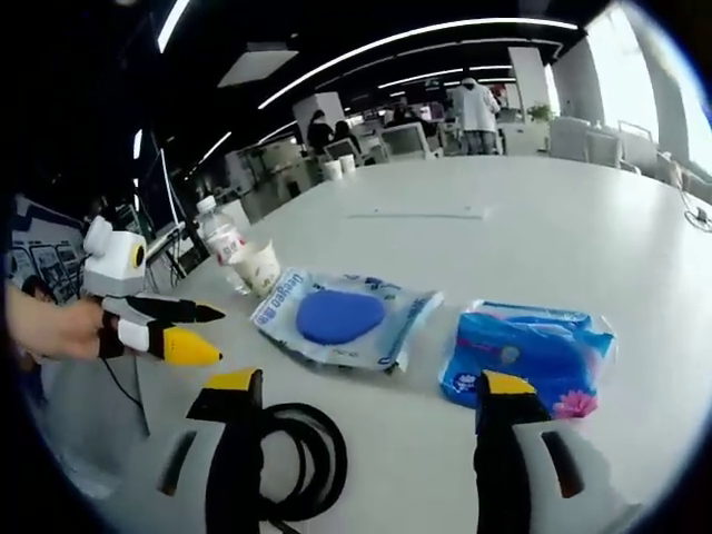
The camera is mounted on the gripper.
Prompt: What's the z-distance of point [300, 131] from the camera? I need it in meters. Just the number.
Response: 4.696

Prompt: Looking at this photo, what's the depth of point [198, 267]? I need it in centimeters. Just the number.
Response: 60.7

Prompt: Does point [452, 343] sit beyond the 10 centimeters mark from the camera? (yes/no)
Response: yes

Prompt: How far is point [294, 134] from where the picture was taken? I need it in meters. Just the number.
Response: 4.648

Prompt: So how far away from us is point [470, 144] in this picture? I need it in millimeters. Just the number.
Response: 2202

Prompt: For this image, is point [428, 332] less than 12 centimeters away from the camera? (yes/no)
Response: no

